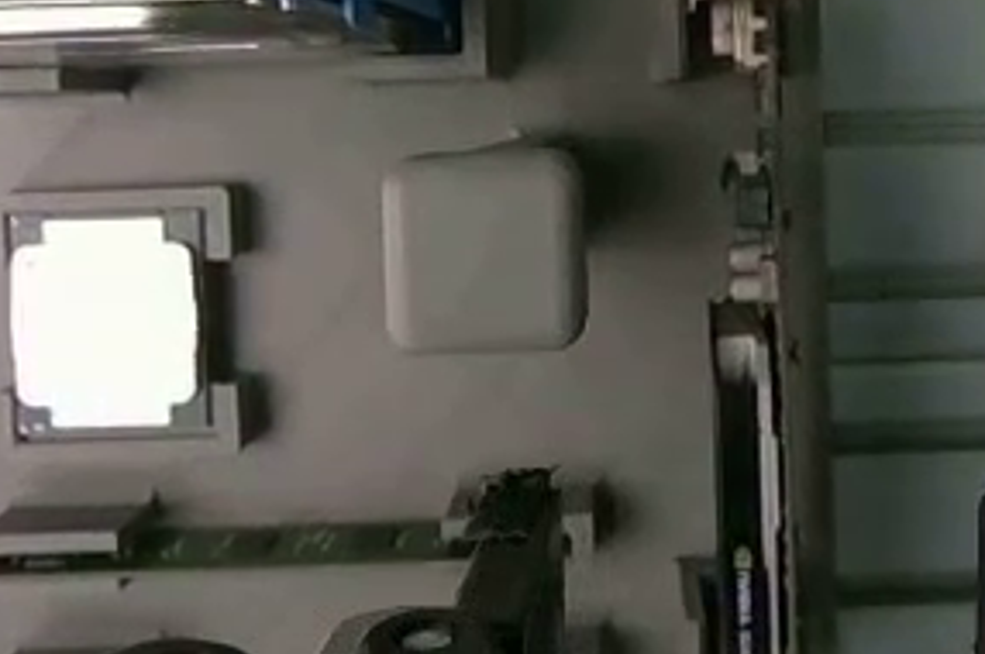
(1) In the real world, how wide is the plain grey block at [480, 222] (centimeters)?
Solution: Around 2.8cm.
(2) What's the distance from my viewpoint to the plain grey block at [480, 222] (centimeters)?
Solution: Around 19.7cm.
